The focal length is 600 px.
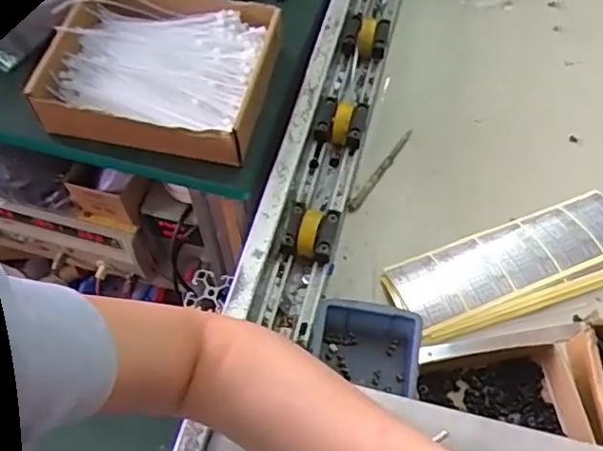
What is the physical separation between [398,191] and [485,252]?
121 mm

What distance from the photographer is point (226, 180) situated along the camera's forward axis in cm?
60.2

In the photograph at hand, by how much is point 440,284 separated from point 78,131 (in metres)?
0.396

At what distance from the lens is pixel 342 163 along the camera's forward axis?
2.220 ft

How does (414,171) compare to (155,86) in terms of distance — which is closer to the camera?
(155,86)

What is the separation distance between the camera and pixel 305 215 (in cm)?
58.8

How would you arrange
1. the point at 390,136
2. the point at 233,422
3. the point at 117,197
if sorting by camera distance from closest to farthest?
the point at 233,422 → the point at 390,136 → the point at 117,197

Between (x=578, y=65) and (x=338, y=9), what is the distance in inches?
13.13

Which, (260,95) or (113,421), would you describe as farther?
(113,421)

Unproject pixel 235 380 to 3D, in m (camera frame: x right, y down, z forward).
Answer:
(-0.038, 0.089, 0.343)

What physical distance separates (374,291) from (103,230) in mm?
425

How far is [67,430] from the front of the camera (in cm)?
122.4

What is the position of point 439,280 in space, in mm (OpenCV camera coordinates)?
(142, 56, 615)

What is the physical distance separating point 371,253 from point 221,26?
0.953 feet

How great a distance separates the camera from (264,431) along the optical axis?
33.2 centimetres

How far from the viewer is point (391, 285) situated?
0.614m

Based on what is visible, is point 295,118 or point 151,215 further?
point 151,215

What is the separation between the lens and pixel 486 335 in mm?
589

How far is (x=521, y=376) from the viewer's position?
0.554 m

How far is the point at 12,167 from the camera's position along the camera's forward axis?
817 mm

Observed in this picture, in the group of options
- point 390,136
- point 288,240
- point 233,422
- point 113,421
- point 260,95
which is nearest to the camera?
point 233,422

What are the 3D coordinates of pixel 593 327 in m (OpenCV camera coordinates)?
(0.262, 0.092, 0.534)

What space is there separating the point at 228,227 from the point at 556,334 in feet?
1.252
